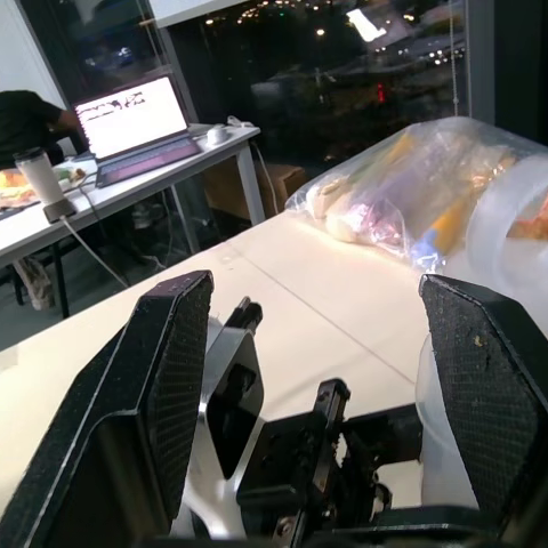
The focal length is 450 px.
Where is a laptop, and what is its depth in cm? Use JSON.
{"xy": [129, 145], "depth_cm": 158.5}
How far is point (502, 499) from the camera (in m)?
0.067
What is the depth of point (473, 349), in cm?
7.7
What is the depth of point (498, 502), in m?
0.068
